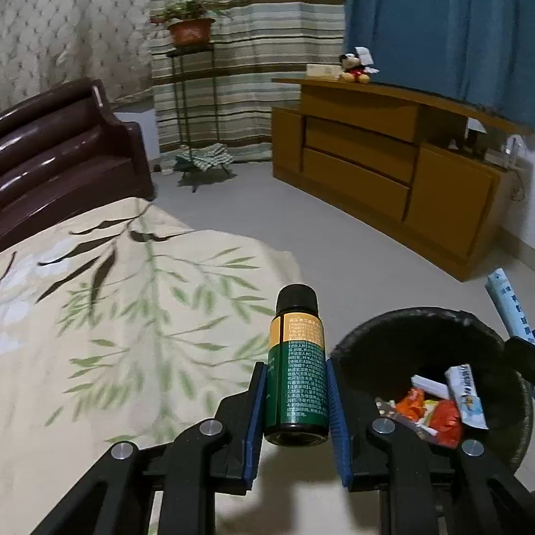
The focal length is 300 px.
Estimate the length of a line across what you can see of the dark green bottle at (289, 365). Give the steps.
Physical size ≈ 2.2 cm
Edges: (268, 365), (325, 365)
Apparent size = 325 − 268 = 57 px
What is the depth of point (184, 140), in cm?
175.6
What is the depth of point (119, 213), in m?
0.359
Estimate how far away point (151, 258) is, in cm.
25.3
